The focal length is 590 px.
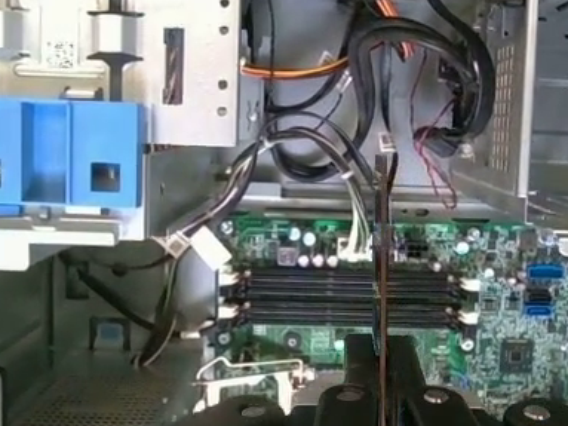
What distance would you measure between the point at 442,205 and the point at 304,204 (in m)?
0.089

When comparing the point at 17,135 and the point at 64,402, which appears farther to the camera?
the point at 64,402

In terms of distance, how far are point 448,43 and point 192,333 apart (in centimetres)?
23.9

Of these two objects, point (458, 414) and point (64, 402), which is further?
point (64, 402)

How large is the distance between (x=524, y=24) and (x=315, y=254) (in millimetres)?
193

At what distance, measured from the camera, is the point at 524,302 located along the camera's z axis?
36.8 centimetres

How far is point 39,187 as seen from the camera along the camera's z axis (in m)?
0.225

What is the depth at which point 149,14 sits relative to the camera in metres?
0.217

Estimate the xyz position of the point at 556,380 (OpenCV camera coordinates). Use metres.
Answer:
(0.179, 0.110, 0.376)

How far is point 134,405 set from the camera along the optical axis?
1.072 feet

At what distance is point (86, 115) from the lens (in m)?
0.215

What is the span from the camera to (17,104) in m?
0.216

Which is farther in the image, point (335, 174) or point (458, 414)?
point (335, 174)

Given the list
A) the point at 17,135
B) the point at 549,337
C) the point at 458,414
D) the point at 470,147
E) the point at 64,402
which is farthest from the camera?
the point at 549,337

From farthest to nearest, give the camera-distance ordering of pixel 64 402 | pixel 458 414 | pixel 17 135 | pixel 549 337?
pixel 549 337, pixel 64 402, pixel 17 135, pixel 458 414

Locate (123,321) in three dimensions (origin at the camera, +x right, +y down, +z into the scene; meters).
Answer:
(-0.104, 0.070, 0.399)

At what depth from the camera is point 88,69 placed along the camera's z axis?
22.2cm

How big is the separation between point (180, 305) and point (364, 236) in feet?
0.424

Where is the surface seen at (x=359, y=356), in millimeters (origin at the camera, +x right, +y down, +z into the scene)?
(19, 36, 150)

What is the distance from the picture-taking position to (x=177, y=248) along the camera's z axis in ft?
1.128

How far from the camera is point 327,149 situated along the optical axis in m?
0.311

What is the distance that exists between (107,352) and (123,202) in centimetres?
21.3

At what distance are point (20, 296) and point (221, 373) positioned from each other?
0.129 m
